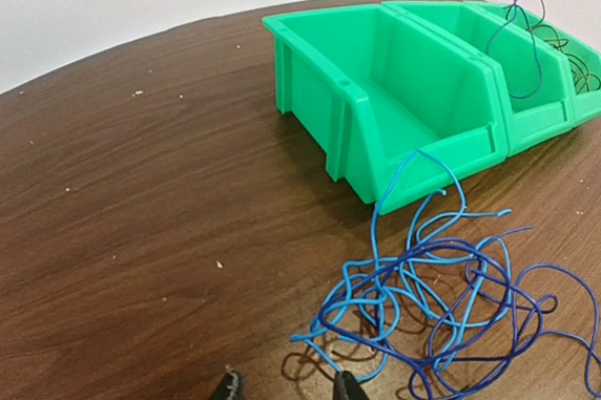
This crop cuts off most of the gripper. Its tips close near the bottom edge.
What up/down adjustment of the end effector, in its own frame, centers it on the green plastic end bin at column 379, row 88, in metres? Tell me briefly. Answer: Shift 0.055 metres up.
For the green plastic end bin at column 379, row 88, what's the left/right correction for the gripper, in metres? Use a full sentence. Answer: With respect to the gripper tips, the lateral displacement of the green plastic end bin at column 379, row 88 is 0.089 metres right.
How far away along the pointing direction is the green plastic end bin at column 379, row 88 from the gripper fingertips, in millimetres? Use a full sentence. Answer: Along where the gripper points, the separation between its tips and the green plastic end bin at column 379, row 88 is 280 millimetres.
